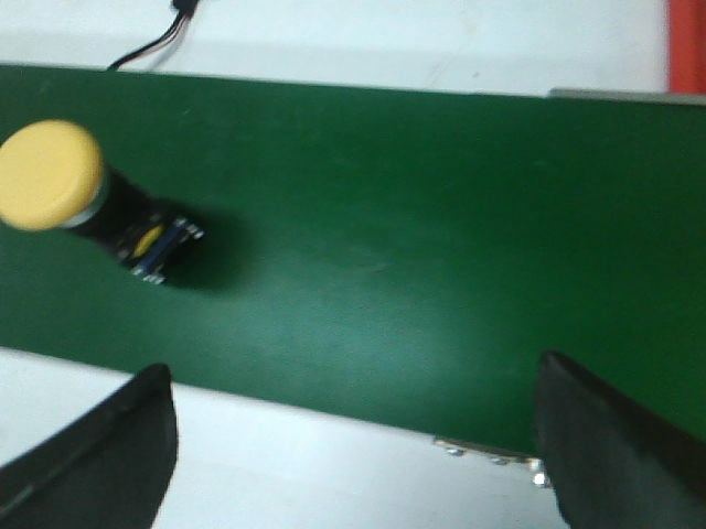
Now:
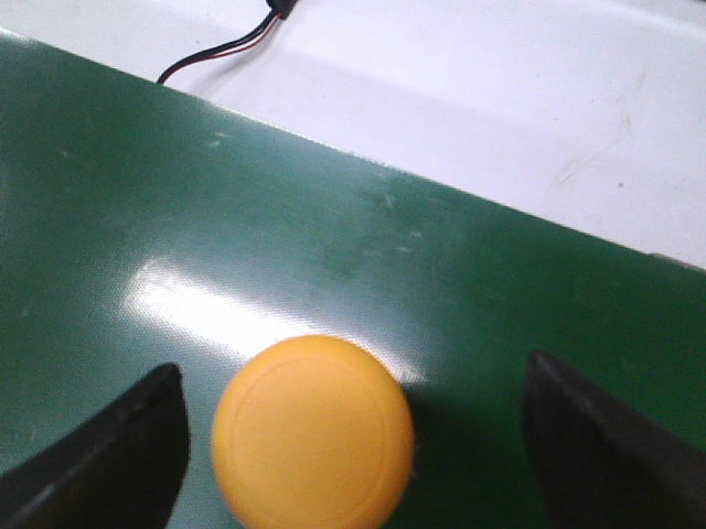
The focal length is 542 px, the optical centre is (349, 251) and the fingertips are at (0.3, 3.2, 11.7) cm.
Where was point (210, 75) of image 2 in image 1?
[148, 67]
